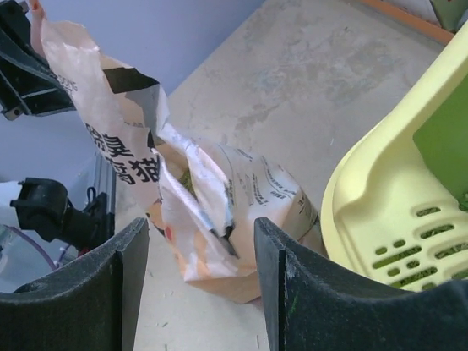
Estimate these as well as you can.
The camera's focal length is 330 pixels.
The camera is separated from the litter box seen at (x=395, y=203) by 185 millimeters.
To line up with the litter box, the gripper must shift right.
